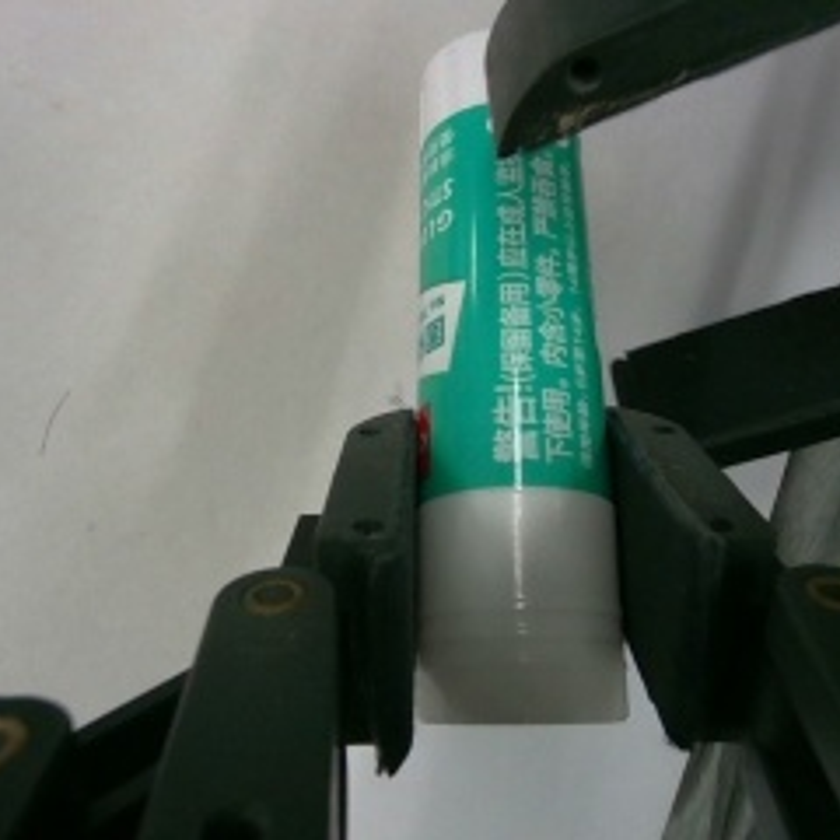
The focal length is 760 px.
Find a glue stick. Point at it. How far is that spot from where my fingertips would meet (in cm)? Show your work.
Where the fingertips would meet: pixel (517, 463), depth ~ 11.2 cm
Glue stick: pixel (523, 628), depth ~ 7.3 cm
Ahead = object depth - fingertip depth = 7.3 - 11.2 = -3.9 cm
Right of the fingertips ~ -0.3 cm
Down from the fingertips ~ 1.4 cm
Straight-line distance = sqrt(ahead**2 + right**2 + down**2) = sqrt((-3.9)**2 + (-0.3)**2 + 1.4**2) = 4.2 cm
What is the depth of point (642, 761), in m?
0.173
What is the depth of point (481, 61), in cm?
9.8
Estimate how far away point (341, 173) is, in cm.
17.5
